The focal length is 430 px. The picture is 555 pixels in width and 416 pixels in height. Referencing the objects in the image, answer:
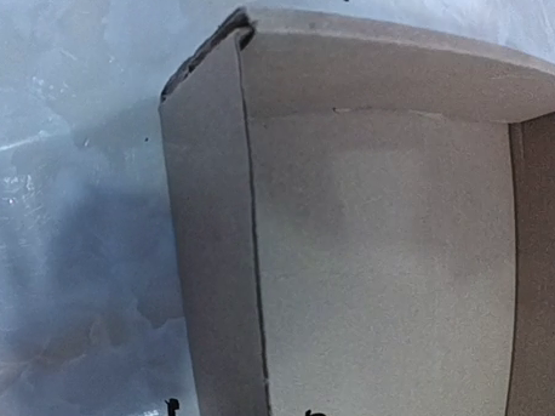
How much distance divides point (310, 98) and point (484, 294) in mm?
140

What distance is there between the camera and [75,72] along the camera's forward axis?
0.11 meters

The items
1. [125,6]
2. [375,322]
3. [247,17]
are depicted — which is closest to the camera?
[247,17]

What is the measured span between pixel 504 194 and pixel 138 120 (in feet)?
0.60

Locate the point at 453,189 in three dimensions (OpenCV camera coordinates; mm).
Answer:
(80, -8, 183)

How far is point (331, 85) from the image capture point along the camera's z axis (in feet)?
0.37

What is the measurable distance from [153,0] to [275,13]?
7.1cm

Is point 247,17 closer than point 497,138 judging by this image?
Yes

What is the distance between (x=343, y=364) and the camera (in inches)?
6.03

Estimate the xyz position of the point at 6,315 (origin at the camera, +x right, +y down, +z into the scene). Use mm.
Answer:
(-74, 30, 99)

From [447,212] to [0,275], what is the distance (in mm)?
172

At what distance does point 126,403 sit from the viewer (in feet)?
0.38

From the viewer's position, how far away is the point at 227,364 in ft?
0.31

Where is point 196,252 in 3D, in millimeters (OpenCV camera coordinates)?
(-20, 11, 104)

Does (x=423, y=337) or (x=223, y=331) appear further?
(x=423, y=337)

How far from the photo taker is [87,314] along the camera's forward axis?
111mm

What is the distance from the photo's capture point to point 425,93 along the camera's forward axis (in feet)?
0.45

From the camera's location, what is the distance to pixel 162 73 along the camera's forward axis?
0.399 feet

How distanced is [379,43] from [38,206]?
95 mm

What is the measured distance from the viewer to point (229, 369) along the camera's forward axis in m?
0.09

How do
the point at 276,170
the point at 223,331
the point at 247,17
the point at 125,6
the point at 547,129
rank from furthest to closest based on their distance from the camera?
the point at 547,129 → the point at 276,170 → the point at 125,6 → the point at 223,331 → the point at 247,17

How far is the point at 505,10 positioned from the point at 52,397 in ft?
0.97

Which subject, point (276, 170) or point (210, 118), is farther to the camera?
point (276, 170)
